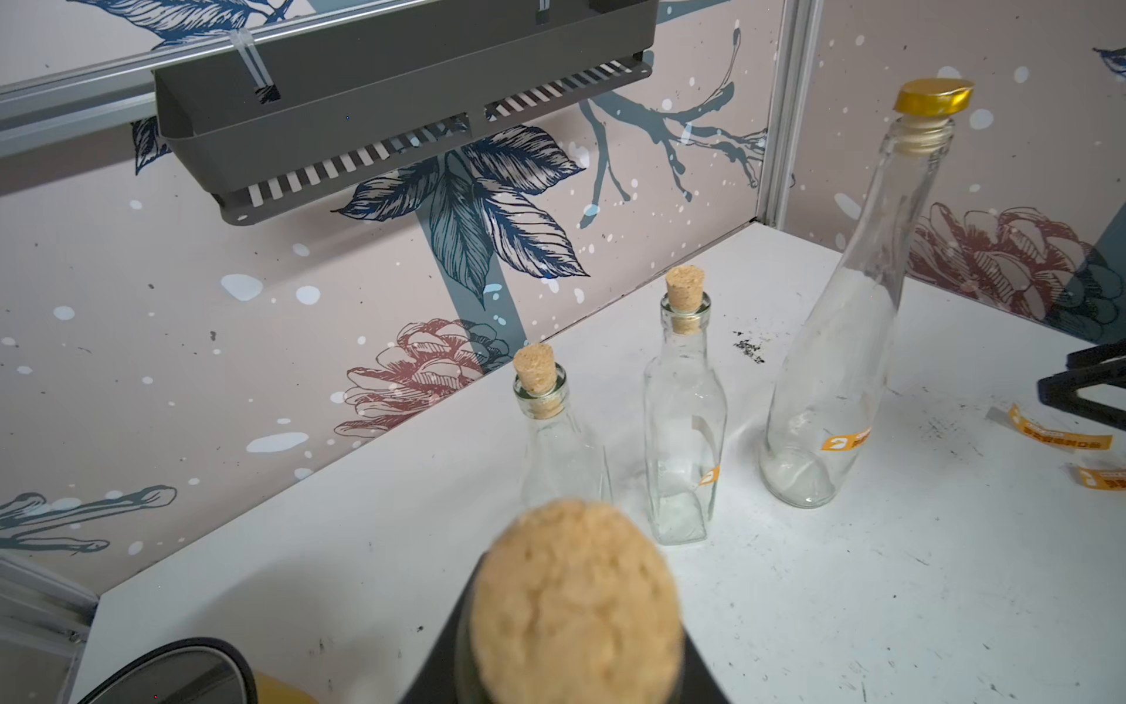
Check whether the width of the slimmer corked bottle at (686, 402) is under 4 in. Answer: Yes
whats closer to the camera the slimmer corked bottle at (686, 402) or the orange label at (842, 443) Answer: The slimmer corked bottle
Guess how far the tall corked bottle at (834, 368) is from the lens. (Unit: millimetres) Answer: 292 mm
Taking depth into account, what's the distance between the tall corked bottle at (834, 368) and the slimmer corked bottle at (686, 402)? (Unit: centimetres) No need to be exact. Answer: 12 cm
